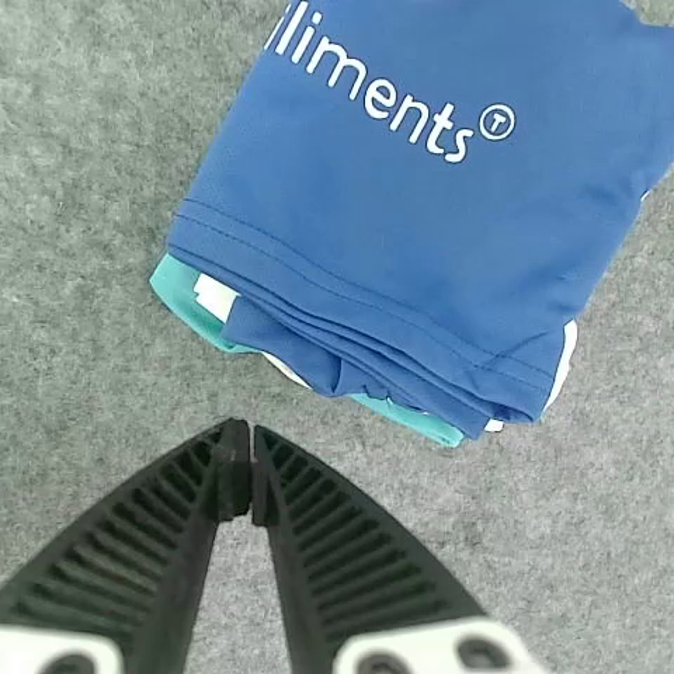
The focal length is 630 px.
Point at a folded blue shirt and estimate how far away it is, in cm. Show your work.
Position in the image: (435, 209)
Opposite edges: (244, 81), (607, 266)
Apparent size = sqrt((607 - 244)^2 + (266 - 81)^2) = 407 px
True size: about 14.6 cm
Depth = focal length * true size / apparent size = 630 * 14.6 / 407 = 22.6 cm
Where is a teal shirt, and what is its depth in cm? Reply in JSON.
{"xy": [198, 302], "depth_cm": 24.0}
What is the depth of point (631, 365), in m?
0.339
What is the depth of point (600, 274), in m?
0.232
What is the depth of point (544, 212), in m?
0.231
